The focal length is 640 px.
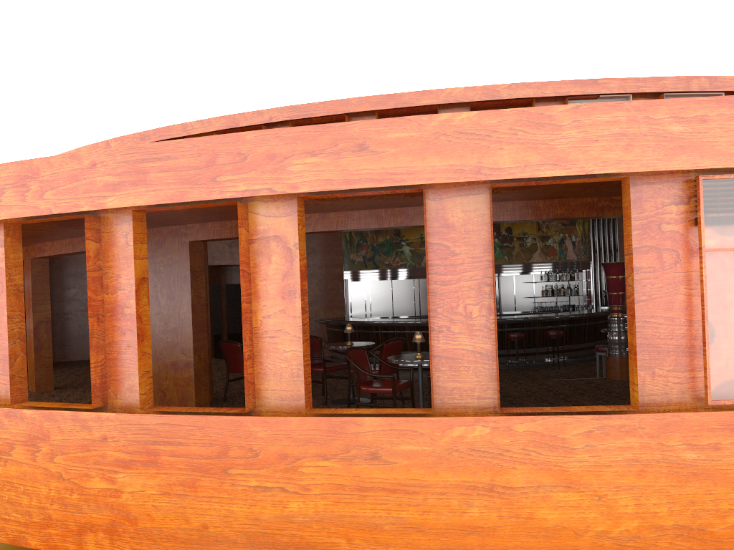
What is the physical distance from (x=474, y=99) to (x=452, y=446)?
405 cm

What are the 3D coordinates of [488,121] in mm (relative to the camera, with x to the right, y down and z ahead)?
(752, -1006, 3933)

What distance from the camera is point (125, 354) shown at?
4.78 meters

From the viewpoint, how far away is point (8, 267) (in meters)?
5.03

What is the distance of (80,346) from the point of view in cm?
1431

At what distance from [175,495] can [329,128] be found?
2.72 metres

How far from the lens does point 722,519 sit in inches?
151

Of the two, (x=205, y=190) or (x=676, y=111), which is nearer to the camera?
(x=676, y=111)

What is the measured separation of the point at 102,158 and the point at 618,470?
404 cm

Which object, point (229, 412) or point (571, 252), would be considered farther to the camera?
point (571, 252)

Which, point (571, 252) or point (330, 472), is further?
point (571, 252)

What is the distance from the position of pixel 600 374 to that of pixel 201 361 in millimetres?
7667

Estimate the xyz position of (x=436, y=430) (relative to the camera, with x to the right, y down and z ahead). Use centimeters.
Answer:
(44, 92, 398)

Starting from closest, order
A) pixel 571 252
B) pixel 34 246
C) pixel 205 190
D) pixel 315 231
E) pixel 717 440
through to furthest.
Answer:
pixel 717 440 → pixel 205 190 → pixel 315 231 → pixel 34 246 → pixel 571 252

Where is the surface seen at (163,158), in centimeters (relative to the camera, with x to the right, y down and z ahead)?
(-141, -87, 441)

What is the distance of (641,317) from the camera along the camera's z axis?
406 cm

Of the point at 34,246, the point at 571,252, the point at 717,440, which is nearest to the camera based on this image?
the point at 717,440

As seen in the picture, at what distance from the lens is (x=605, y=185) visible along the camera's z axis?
18.7ft

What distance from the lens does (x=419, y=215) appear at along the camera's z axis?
6.68 meters

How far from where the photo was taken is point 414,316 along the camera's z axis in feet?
52.9

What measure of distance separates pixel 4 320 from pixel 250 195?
2.61 metres

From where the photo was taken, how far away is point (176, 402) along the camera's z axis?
7676 millimetres

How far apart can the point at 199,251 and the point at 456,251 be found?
173 inches
